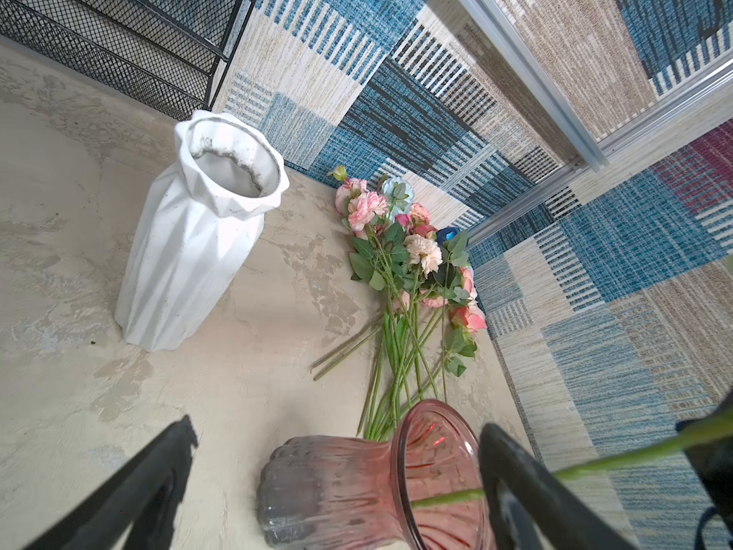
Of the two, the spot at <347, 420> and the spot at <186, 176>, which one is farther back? spot at <347, 420>
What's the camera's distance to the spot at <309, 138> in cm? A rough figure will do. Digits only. 60
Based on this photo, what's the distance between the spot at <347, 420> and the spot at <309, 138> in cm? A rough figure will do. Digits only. 48
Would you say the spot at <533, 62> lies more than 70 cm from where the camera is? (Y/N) N
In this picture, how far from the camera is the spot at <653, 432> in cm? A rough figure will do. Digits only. 64
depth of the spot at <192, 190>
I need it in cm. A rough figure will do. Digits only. 17
